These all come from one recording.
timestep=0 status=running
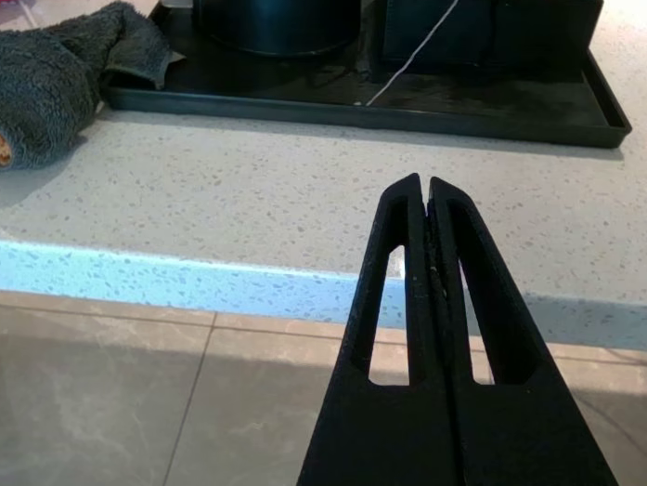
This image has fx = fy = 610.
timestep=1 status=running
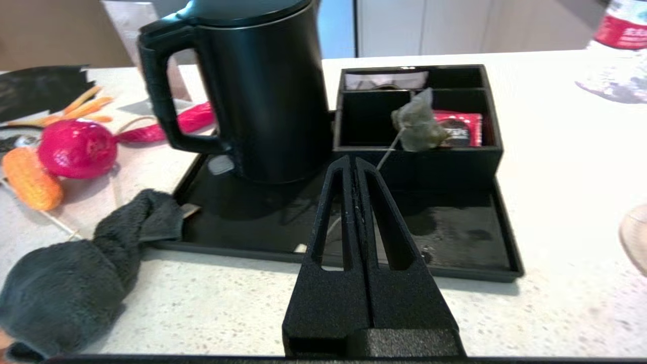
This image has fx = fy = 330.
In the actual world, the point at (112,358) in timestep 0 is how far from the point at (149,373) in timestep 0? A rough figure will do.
0.1 meters
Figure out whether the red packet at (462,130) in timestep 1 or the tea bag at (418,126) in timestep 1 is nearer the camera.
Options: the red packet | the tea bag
the tea bag
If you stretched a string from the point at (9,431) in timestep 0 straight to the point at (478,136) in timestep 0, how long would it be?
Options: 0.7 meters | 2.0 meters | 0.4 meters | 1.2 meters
1.2 meters
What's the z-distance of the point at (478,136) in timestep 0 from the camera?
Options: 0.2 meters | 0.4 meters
0.4 meters
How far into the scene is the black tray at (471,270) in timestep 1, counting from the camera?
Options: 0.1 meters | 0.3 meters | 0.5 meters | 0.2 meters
0.3 meters
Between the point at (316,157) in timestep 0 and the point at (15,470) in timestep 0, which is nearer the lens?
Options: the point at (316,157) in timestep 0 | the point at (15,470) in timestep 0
the point at (316,157) in timestep 0
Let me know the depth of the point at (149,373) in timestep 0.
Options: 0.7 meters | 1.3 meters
1.3 meters
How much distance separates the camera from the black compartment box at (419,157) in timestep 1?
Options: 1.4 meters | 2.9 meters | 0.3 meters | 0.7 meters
0.3 meters
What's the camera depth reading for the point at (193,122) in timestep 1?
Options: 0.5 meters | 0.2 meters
0.5 meters
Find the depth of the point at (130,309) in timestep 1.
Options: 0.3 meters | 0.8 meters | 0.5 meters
0.3 meters
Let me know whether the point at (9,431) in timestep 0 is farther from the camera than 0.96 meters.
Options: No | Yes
Yes
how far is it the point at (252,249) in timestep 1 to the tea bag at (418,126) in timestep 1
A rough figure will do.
0.2 meters
